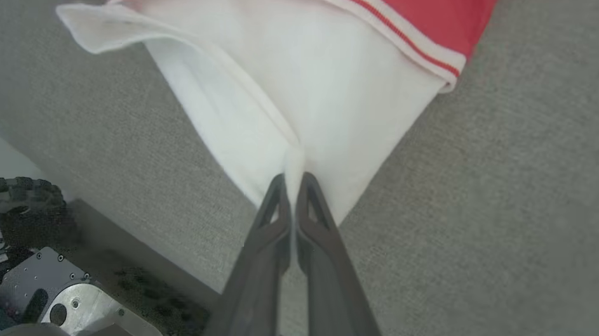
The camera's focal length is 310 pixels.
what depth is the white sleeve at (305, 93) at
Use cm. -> That's 13.1 centimetres.
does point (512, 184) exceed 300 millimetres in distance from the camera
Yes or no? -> No
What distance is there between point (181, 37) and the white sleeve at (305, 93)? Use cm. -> I'd say 6.3 centimetres.
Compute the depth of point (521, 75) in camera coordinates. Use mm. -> Roughly 145 millimetres from the viewpoint.
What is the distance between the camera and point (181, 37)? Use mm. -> Point (181, 37) sits about 142 millimetres away.
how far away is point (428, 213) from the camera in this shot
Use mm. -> The depth is 146 millimetres.
